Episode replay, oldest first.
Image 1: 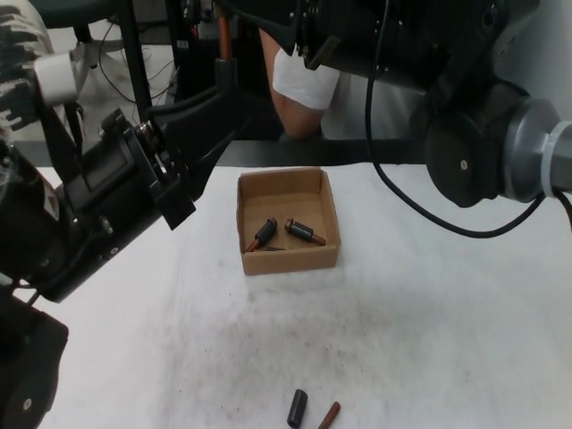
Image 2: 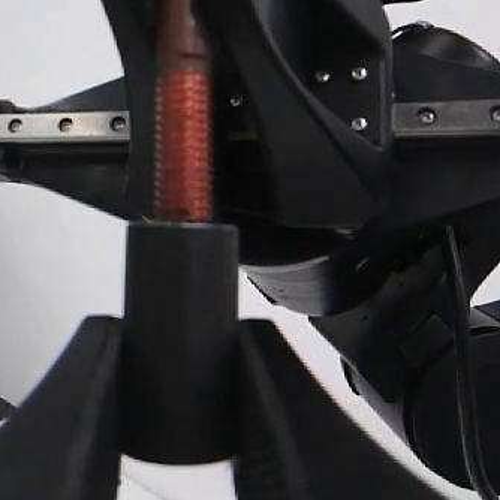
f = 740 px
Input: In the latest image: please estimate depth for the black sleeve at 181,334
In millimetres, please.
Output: It's roughly 104mm from the lens.
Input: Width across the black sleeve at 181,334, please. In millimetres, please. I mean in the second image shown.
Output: Just about 17mm.
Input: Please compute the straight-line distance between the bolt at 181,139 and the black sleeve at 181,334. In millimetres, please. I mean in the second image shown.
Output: ~29mm
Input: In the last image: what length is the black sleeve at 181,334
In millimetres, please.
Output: I'd put the black sleeve at 181,334 at 33mm.
